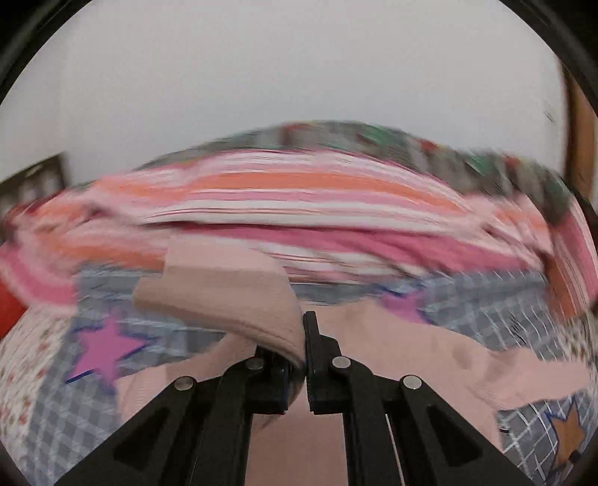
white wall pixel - (x=299, y=74)
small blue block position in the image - can't see any small blue block
